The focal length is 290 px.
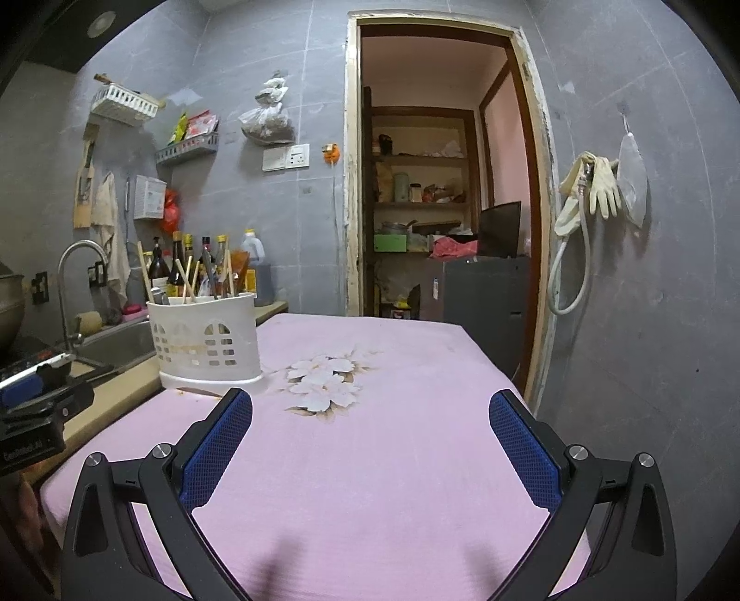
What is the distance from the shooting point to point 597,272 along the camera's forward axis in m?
0.706

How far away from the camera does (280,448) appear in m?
0.236

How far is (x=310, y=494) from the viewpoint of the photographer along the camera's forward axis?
0.595 ft

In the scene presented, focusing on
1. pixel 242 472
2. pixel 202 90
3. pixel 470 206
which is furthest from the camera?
pixel 470 206

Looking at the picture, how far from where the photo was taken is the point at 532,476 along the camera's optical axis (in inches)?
2.69

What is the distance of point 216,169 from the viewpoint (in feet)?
2.866

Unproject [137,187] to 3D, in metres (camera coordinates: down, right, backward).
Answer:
(-0.429, -0.815, -0.691)

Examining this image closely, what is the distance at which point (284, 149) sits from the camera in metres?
0.837

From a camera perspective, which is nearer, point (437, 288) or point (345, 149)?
point (345, 149)

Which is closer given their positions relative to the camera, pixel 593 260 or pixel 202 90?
pixel 593 260

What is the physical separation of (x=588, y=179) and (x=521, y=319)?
80.6 centimetres

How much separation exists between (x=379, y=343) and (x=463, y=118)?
2140 mm

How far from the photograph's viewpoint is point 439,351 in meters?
0.485

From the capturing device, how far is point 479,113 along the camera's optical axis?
5.619ft

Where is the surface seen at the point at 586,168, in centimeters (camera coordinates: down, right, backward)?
(-44.3, 69.2, -61.3)

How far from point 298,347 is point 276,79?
93.8cm

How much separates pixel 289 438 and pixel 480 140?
2284 mm

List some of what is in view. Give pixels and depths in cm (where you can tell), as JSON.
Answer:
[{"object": "doorway", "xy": [440, 185], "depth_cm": 205.1}, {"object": "grey wall", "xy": [648, 301]}]
